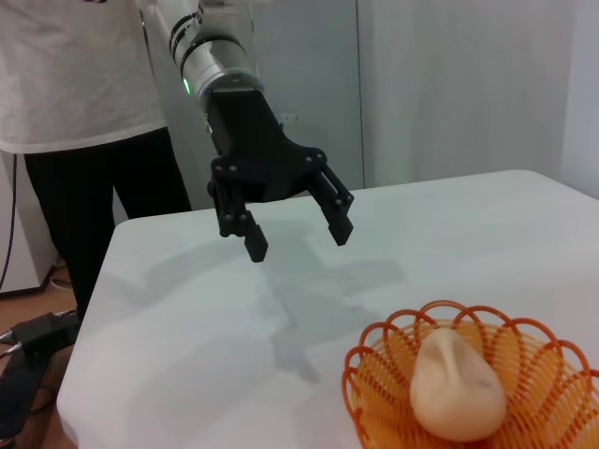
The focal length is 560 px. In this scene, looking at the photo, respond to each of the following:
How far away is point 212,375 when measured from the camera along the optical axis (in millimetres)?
425

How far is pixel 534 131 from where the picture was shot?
1.10 metres

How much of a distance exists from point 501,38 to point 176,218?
0.78 metres

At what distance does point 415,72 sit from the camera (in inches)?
61.30

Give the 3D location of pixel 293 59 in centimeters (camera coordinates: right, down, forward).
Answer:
(-4.2, -57.2, 195.0)

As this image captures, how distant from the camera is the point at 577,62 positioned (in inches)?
29.19

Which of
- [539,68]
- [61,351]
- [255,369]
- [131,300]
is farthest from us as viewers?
[61,351]

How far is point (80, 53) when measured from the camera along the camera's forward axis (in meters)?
1.10

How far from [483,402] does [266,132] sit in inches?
9.74

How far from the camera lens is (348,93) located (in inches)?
79.81

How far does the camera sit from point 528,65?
3.536ft

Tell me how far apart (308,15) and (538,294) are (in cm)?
158.9

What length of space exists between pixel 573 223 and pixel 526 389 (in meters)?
0.35

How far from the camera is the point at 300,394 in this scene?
0.40m

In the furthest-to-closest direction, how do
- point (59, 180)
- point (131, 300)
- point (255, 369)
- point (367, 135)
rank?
point (367, 135) > point (59, 180) > point (131, 300) > point (255, 369)

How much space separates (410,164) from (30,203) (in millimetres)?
1358

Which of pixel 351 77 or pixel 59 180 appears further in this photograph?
pixel 351 77

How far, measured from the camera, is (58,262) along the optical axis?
2.29 metres

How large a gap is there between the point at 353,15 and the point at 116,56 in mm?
989

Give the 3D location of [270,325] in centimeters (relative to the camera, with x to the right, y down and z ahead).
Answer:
(-3.0, 8.5, 48.7)

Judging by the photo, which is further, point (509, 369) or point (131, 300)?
point (131, 300)

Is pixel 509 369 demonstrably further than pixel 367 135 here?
No

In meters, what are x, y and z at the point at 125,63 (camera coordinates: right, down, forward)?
(-0.369, -0.334, 1.171)
